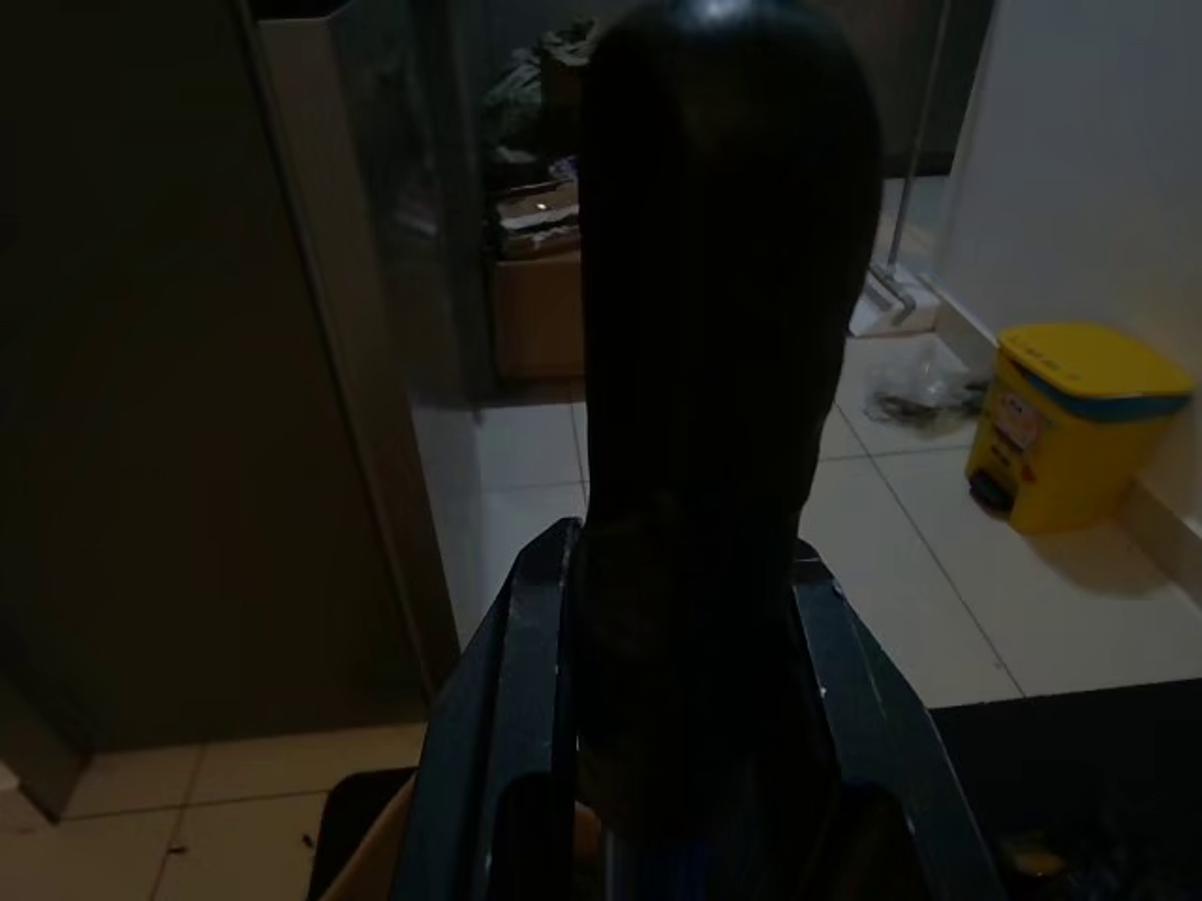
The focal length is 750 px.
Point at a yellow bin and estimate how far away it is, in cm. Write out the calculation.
Location: (1082, 398)
Edge pixels: (996, 379), (1132, 472)
Span in pixels = sqrt((1132 - 996)**2 + (472 - 379)**2) = 165 px
Physical span ~ 23.1 cm
Depth = focal length * physical span / span in pixels = 750 * 23.1 / 165 = 105.0 cm
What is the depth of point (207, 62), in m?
0.468
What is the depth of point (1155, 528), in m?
1.051
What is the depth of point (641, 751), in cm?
8.0
